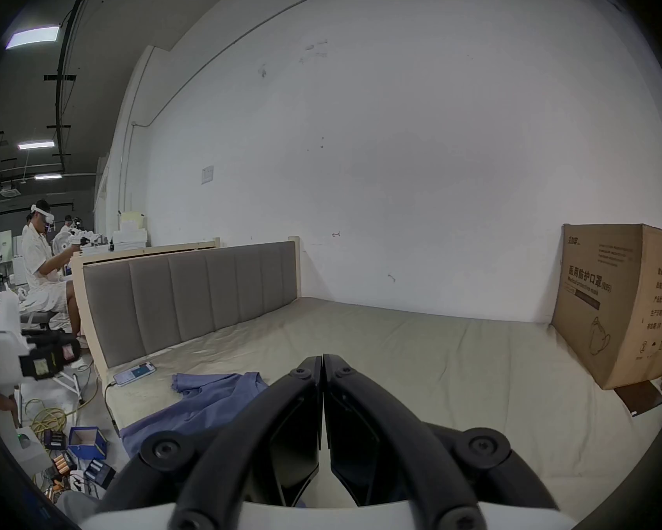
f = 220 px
range to the spot at (288,170): 53.4 inches
farther object (the spot at (264,329) | the spot at (146,185)): The spot at (146,185)
depth to the spot at (446,297): 40.2 inches
distance camera to the spot at (429,216): 39.7 inches
the spot at (303,107) depth estimate: 48.5 inches
the spot at (148,277) observed depth: 23.6 inches
estimated 3D distance, the spot at (148,277) to the spot at (146,185): 135.0 inches
the spot at (264,329) ↔ the spot at (429,216) distance: 36.7 inches
